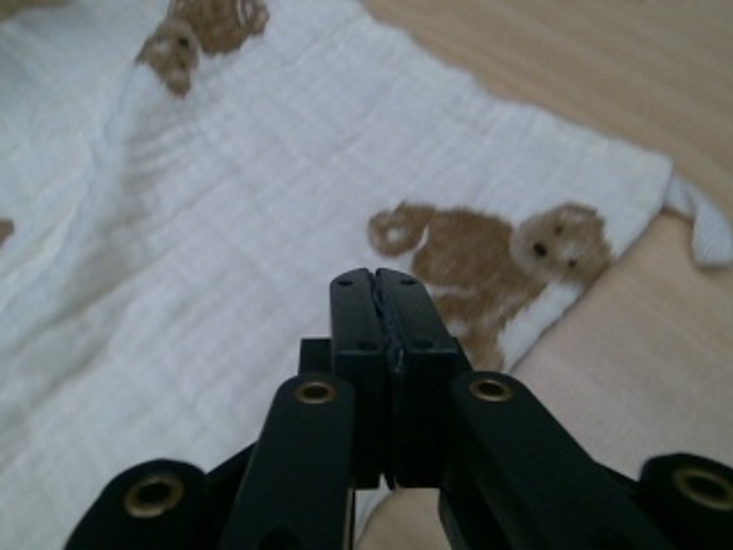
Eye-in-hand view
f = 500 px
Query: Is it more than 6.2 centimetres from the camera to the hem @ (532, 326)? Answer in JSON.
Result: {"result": true}
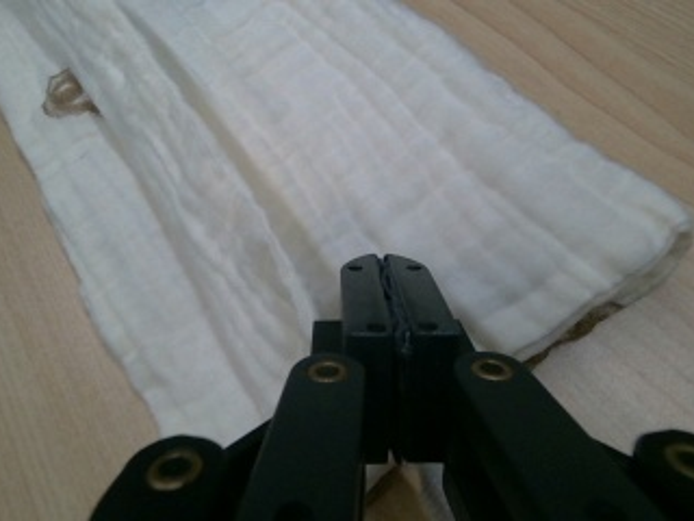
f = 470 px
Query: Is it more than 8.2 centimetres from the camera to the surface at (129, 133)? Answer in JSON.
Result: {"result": true}
